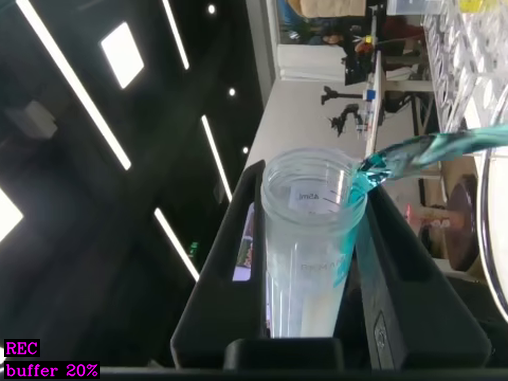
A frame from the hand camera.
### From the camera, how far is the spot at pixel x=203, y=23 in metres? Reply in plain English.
The estimated depth of the spot at pixel x=203, y=23 from the camera is 5.32 m.

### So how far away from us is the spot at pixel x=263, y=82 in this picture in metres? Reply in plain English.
The camera sees the spot at pixel x=263, y=82 at a depth of 6.34 m.

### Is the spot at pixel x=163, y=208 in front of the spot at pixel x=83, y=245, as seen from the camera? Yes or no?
No

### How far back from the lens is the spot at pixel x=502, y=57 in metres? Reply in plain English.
From the lens, the spot at pixel x=502, y=57 is about 0.31 m away.

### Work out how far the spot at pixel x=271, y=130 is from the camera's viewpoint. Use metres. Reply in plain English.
The range from the camera to the spot at pixel x=271, y=130 is 4.49 m.

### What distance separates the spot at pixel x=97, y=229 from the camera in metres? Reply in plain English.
Looking through the camera, the spot at pixel x=97, y=229 is about 4.14 m away.

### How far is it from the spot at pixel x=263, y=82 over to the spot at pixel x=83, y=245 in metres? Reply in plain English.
The distance separating the spot at pixel x=263, y=82 and the spot at pixel x=83, y=245 is roughly 4.10 m.

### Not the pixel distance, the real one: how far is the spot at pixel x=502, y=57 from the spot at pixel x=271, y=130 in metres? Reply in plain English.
The straight-line distance between the spot at pixel x=502, y=57 and the spot at pixel x=271, y=130 is 4.23 m.

